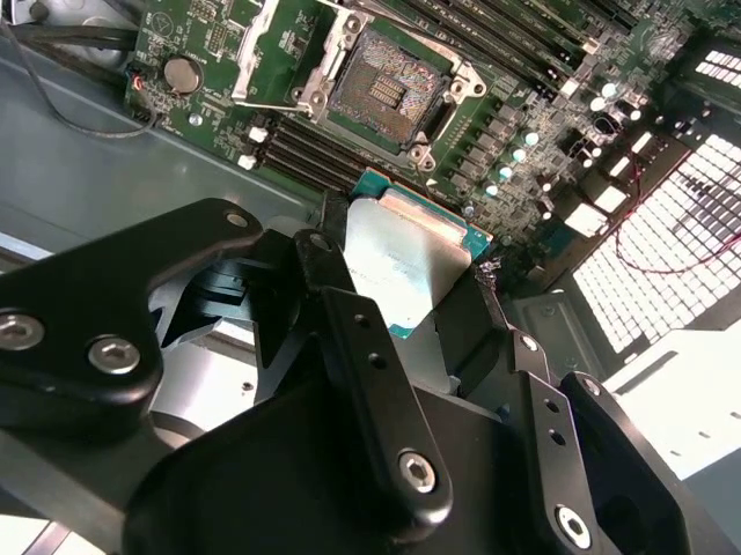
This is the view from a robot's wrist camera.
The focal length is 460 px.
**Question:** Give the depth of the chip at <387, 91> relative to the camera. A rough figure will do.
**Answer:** 28 centimeters

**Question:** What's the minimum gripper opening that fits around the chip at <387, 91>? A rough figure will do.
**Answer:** 6 centimeters

